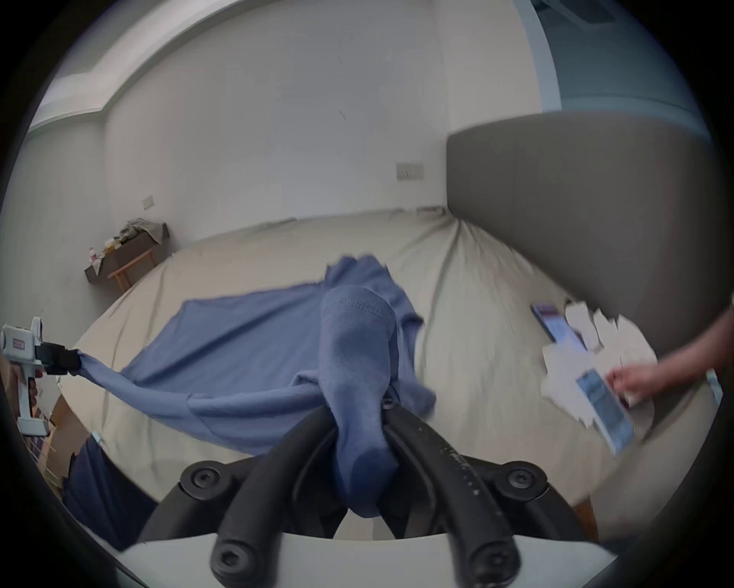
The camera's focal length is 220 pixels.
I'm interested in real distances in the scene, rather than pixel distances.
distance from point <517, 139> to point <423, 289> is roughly 64.4 centimetres
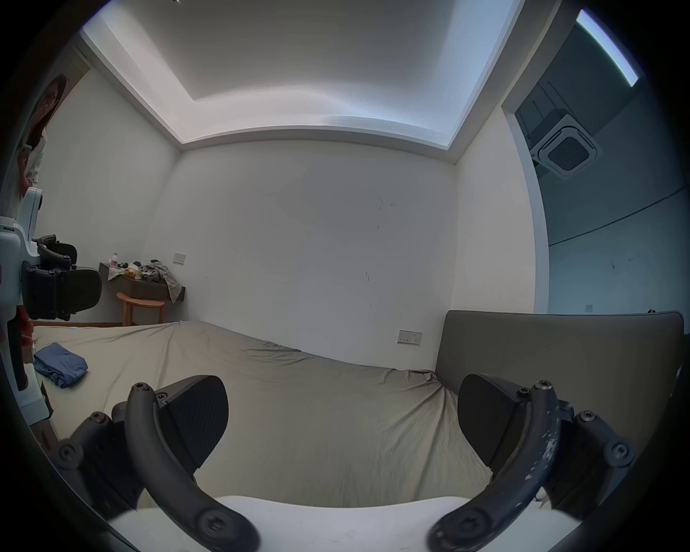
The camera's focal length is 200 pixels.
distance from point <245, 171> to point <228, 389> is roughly 185.5 centimetres
